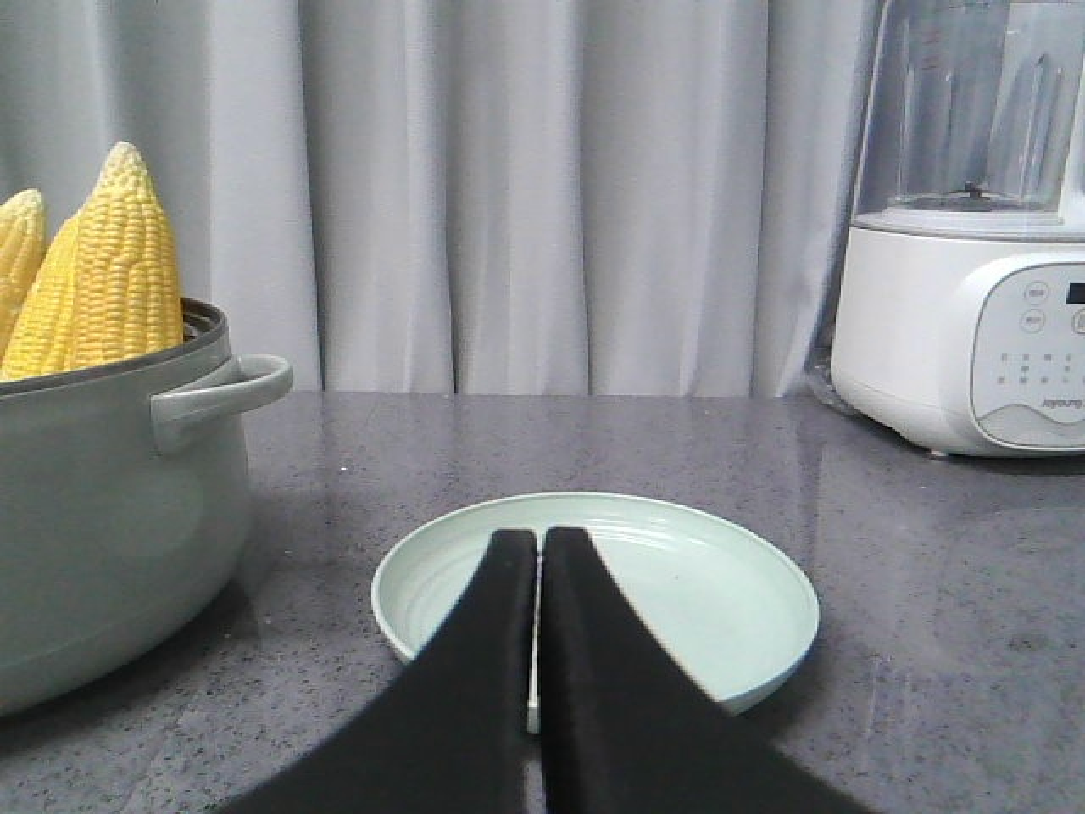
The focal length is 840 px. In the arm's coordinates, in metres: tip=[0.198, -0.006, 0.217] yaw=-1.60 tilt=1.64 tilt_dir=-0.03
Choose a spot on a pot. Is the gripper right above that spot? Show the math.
Pot: pixel (122, 457)
Going straight down, the gripper lands: below the image
Gap right in the image ≈ -0.155 m
Gap up in the image ≈ 0.188 m
Image right, in the arm's axes = (cos(yaw), sin(yaw)) = (cos(-1.60), sin(-1.60)) = (-0.029, -1.000)
Image up, in the arm's axes = (-sin(yaw), cos(yaw)) = (1.000, -0.029)
Move = gap right × image right + gap up × image up = -0.155 × (-0.029, -1.000) + 0.188 × (1.000, -0.029) = (0.192, 0.150) m
New position = tip + move = (0.198, -0.006) + (0.192, 0.150) = (0.390, 0.144) m
Distance to move = √(0.192² + 0.150²) = 0.244 m
Lined up (within 0.02 m)? 0.244 ≥ 0.02, so no
